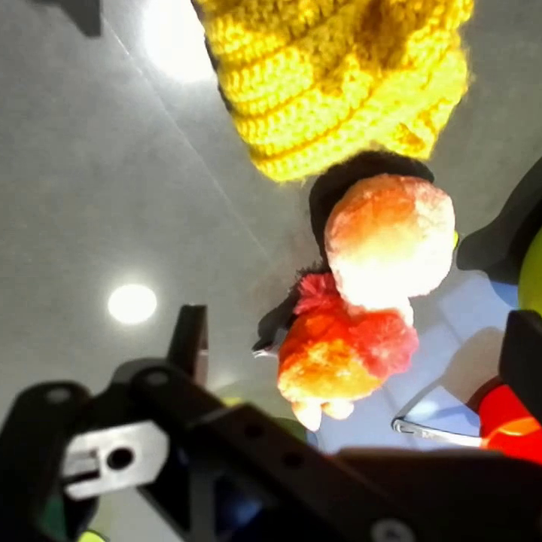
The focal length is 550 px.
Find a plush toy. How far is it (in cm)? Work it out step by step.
Pixel: (362, 324)
Endpoints: (303, 278), (412, 323)
Span in the image = sqrt((412 - 303)^2 + (323 - 278)^2) = 118 px
True span ≈ 8.2 cm
Distance from the camera = focal length * true span / span in the image = 550 * 8.2 / 118 = 38.2 cm
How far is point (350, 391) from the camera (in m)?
0.387
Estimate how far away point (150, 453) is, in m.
0.115
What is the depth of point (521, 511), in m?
0.083
